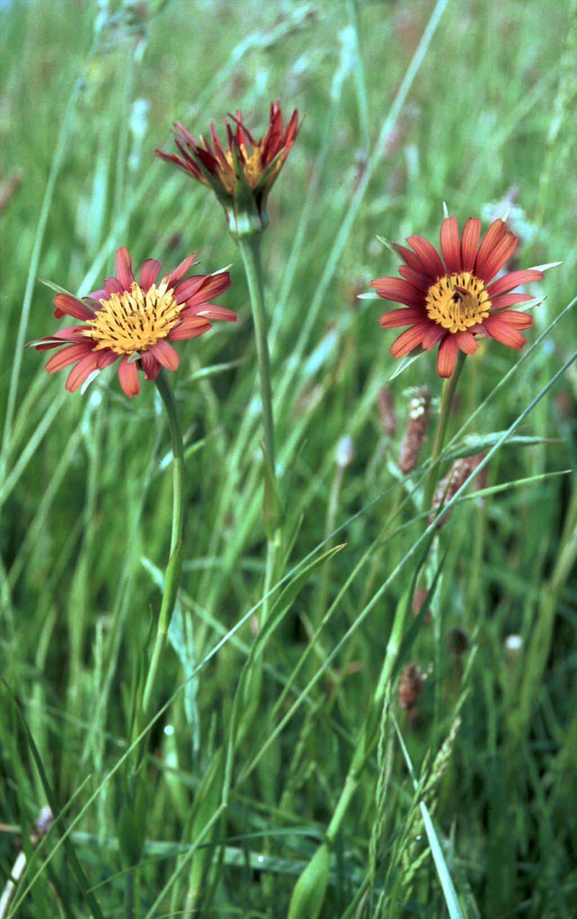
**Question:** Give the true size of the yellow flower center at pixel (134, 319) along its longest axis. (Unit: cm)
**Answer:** around 2.1 cm

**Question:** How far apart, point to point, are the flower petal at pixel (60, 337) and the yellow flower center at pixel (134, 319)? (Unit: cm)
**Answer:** around 1.7 cm

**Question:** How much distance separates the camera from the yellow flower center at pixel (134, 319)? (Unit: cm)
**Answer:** around 26.0 cm

